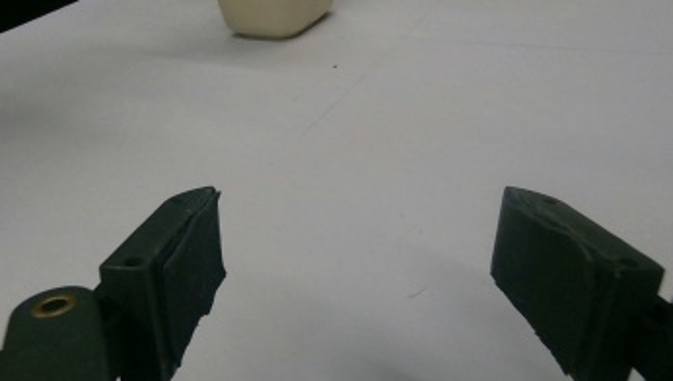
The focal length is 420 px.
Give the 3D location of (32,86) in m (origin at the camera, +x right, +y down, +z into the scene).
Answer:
(-0.263, -0.090, 0.358)

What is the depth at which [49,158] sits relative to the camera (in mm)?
258

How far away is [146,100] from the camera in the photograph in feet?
0.993

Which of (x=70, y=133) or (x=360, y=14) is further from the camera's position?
(x=360, y=14)

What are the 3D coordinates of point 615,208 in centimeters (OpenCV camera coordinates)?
(10.8, 0.7, 16.6)

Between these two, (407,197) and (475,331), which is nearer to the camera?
(475,331)

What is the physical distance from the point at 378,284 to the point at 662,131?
0.153 meters

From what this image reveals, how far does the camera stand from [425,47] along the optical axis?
0.983 feet

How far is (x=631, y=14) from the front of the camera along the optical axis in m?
0.293

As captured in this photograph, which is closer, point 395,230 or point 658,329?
point 658,329

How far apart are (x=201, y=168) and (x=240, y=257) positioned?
0.075 m

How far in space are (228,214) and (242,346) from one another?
0.070 m

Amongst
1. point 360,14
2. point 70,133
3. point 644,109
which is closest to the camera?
point 644,109

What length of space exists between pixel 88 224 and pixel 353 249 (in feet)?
0.438

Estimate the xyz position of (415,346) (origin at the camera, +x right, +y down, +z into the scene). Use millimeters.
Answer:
(25, 50, 135)

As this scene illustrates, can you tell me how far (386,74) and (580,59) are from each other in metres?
0.115

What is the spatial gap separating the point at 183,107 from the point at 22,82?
0.198 m

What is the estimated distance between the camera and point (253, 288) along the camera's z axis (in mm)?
160

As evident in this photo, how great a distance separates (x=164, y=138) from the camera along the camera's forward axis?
0.256m

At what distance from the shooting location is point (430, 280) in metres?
0.153

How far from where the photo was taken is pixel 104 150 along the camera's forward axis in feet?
0.843

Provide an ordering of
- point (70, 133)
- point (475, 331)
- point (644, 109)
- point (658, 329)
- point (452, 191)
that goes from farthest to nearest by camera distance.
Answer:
point (70, 133) > point (644, 109) > point (452, 191) > point (475, 331) > point (658, 329)

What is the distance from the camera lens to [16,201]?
0.228 m
